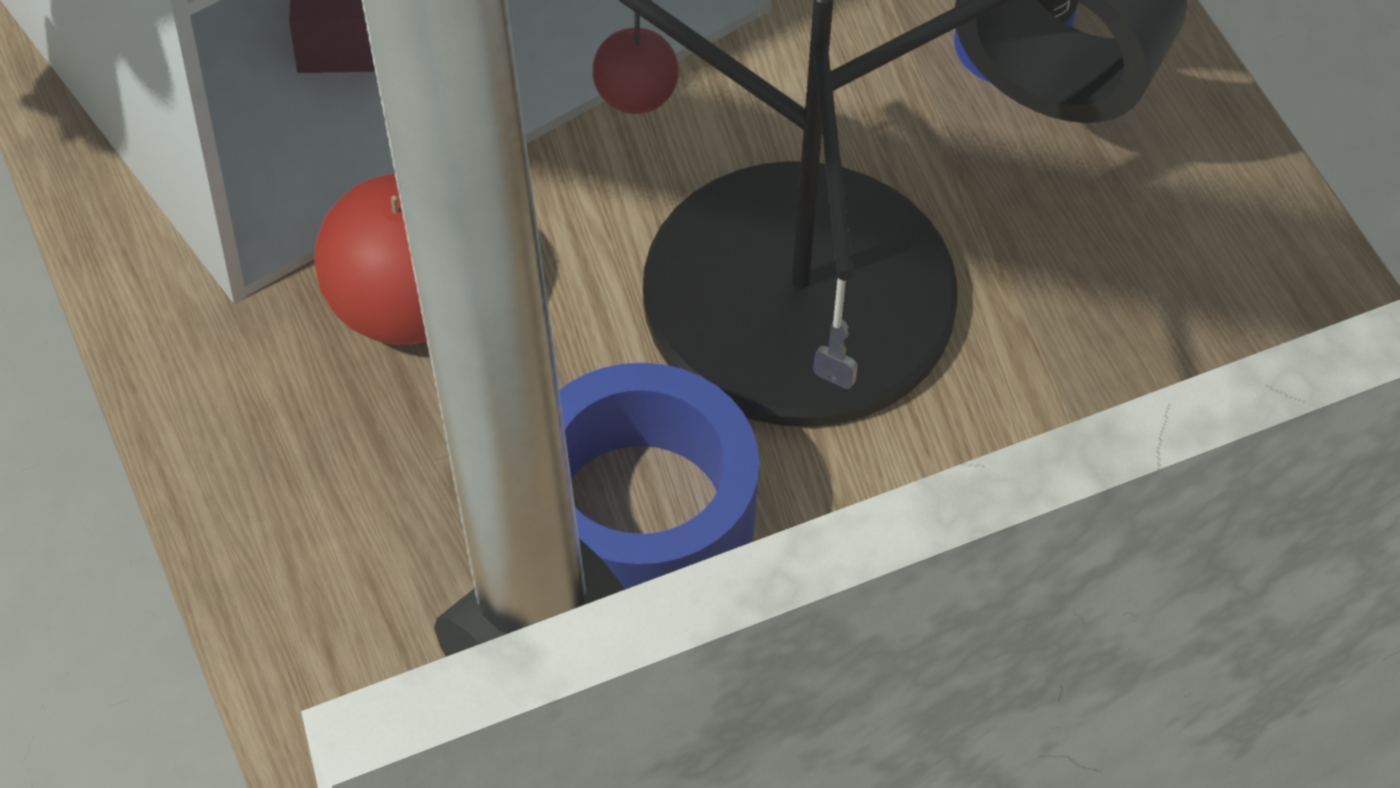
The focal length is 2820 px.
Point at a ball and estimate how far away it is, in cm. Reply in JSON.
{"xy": [635, 71], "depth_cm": 127.6}
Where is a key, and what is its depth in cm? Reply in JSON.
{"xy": [836, 359], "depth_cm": 119.5}
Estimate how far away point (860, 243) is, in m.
1.377
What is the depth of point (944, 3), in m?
1.482
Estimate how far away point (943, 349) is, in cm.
135.1
